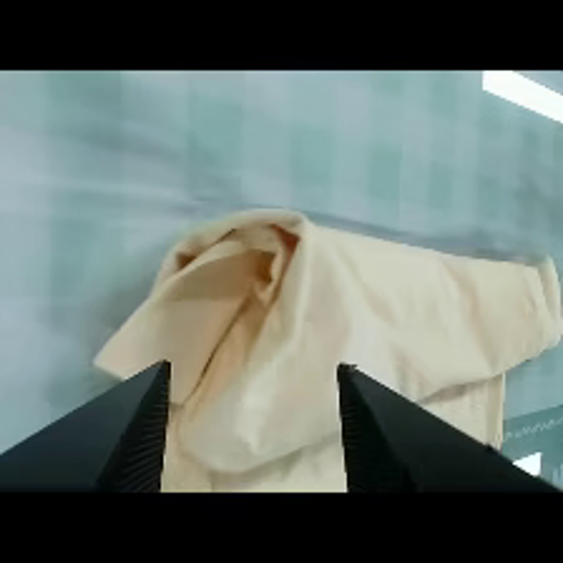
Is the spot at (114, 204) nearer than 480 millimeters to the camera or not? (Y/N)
Y
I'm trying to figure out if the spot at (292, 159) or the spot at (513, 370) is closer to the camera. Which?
the spot at (292, 159)
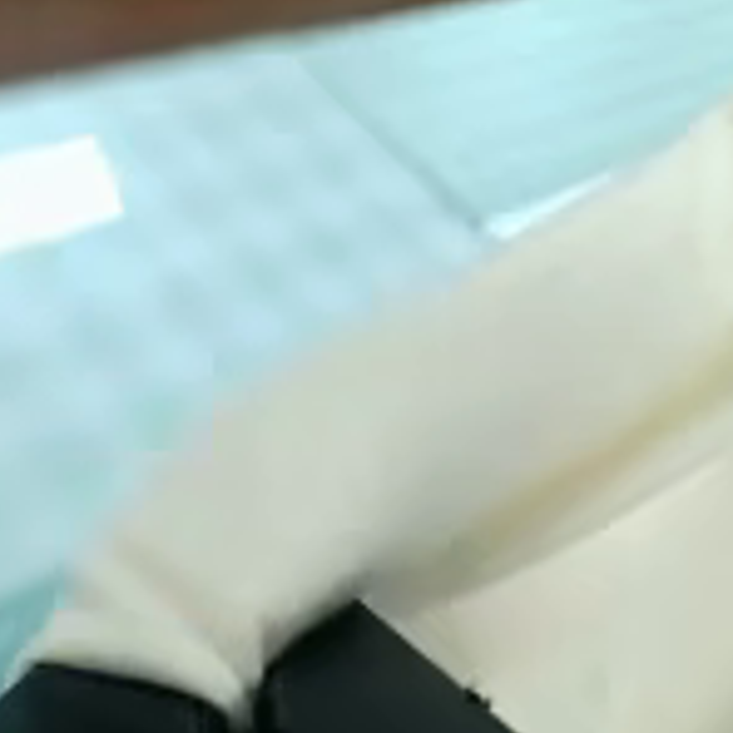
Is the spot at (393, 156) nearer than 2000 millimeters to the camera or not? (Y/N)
Y
